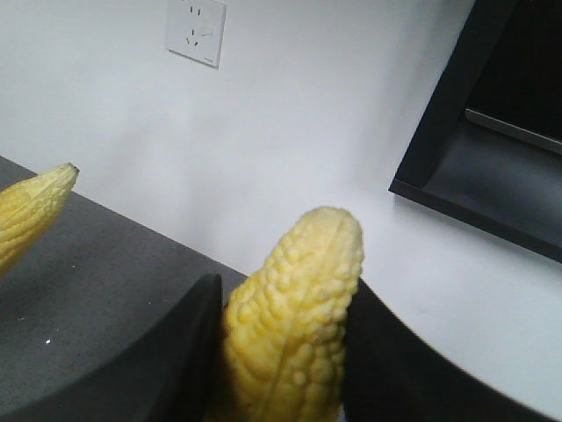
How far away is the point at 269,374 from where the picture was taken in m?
0.097

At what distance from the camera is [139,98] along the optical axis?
727 mm

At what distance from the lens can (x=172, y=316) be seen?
0.092 meters

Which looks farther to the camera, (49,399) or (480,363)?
(480,363)

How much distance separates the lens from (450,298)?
0.671 metres

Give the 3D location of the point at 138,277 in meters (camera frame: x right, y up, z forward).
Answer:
(-0.248, -0.138, 0.749)

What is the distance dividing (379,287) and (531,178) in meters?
0.292

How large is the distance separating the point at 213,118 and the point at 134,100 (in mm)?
150

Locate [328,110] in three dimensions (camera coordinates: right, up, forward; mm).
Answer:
(64, 121, 612)

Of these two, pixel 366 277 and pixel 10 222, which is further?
pixel 366 277

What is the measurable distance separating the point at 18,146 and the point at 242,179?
0.509 meters

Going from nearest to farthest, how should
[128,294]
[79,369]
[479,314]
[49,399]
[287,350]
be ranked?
1. [49,399]
2. [287,350]
3. [79,369]
4. [479,314]
5. [128,294]

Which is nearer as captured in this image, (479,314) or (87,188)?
(479,314)

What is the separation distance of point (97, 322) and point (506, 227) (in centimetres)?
58.4

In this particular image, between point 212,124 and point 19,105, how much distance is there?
16.71 inches

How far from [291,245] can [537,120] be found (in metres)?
0.460

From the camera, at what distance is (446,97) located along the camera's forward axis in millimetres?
483

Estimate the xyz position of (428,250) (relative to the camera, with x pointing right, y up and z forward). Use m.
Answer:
(0.215, -0.079, 0.650)

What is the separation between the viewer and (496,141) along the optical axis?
1.679 feet

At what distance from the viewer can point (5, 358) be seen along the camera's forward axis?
584 millimetres

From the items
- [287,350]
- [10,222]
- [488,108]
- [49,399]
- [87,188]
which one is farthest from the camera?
[87,188]

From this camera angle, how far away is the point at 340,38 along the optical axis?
56.4 cm

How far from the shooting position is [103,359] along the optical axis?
2.019 ft
